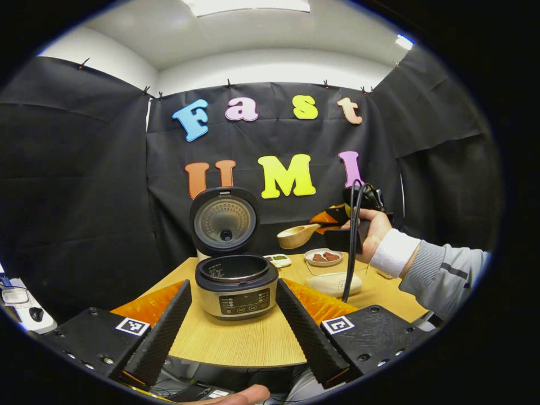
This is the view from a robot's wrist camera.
- How far into the scene is the surface at [211, 125], counting from the camera?
- 100 centimeters
- Can you tell how far the surface at [258, 71] is from the camera?
- 107 centimeters
- Depth reading at the rice cooker at pixel [237, 292]?
- 34 centimeters
- camera to the surface at [162, 292] distance pls
- 10 centimeters
- Which of the surface at [288, 116] and the surface at [208, 328] is at the greater distance from the camera?
- the surface at [288, 116]
- For this image, determine the depth of the surface at [205, 89].
- 98 centimeters
- How far is the surface at [151, 181] from where the picture was taken?
- 94 centimeters
